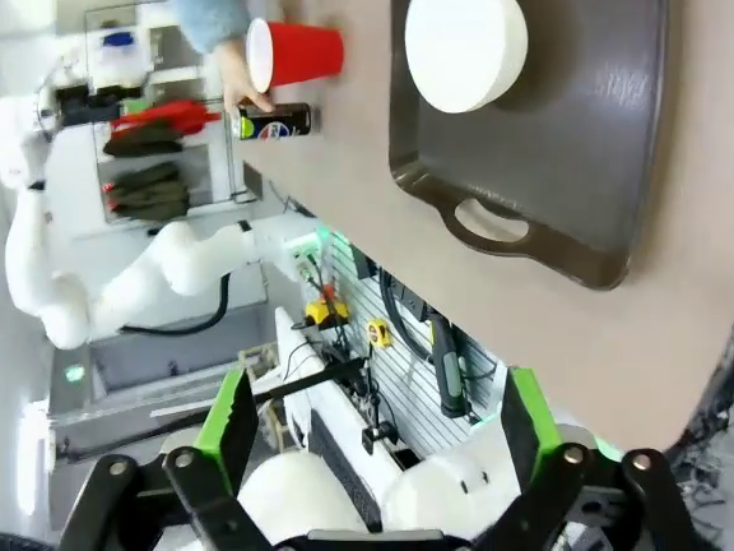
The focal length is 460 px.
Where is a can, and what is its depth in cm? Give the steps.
Pixel: (289, 120)
Edges: (232, 124), (312, 119)
Size in the image = √((312 − 232)² + (124 − 119)²) = 80 px
Physical size ≈ 12.0 cm
Depth = focal length × physical size / size in the image = 460 × 12.0 / 80 = 69.0 cm
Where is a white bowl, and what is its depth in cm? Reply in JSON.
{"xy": [464, 28], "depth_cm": 29.8}
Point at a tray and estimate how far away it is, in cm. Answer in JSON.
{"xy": [556, 156], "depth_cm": 32.2}
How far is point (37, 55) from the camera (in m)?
2.86
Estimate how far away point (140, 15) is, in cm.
323.0
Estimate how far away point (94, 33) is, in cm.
307.6
